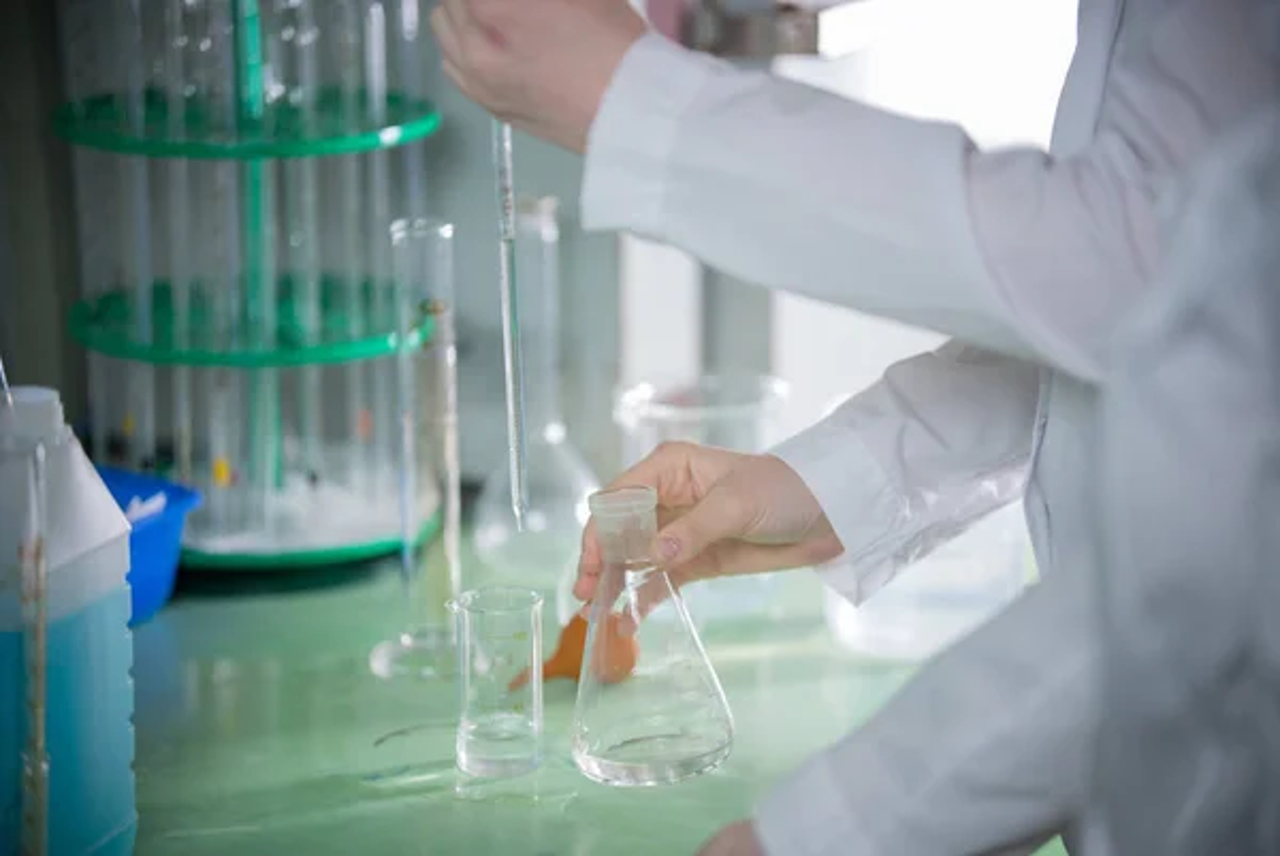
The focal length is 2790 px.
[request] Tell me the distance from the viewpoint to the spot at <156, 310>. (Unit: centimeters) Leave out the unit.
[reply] 189.6
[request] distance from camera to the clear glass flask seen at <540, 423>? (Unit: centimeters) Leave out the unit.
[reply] 199.7
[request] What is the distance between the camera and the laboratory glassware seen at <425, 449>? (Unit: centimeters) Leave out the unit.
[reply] 187.1
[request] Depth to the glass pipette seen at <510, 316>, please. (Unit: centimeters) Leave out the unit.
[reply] 142.6
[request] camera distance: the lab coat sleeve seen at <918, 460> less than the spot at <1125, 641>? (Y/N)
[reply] N.
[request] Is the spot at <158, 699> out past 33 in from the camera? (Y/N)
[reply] Y.
